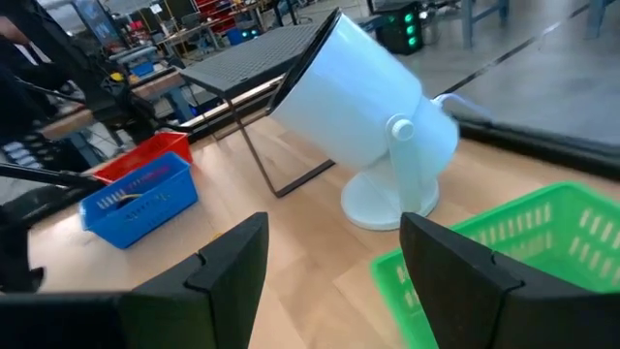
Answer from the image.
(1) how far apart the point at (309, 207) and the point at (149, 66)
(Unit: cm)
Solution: 229.9
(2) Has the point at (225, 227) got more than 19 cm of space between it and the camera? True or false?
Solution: true
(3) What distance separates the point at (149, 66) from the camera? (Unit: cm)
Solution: 221.3
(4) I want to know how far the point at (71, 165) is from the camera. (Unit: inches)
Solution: 71.1
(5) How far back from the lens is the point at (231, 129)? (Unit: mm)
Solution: 688
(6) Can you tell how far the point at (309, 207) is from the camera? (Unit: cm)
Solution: 37.8
